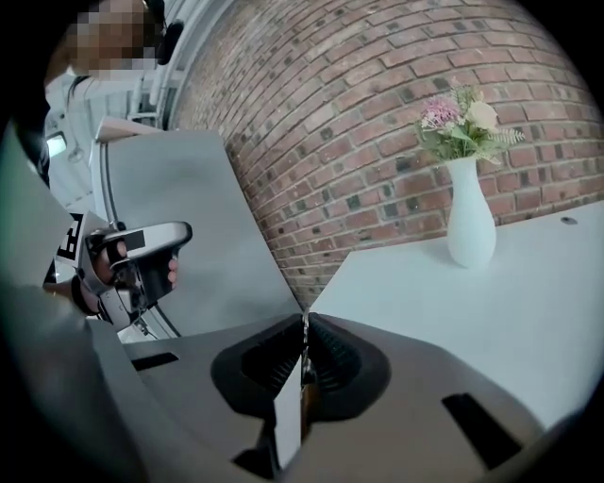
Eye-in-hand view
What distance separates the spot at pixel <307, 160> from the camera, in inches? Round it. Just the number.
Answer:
19
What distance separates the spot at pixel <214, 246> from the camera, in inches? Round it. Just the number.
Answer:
19
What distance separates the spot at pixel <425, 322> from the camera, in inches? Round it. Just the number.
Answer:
7
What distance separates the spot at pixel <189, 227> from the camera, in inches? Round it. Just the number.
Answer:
6
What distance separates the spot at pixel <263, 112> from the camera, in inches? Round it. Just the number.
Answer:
18
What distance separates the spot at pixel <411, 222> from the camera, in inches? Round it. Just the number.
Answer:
15
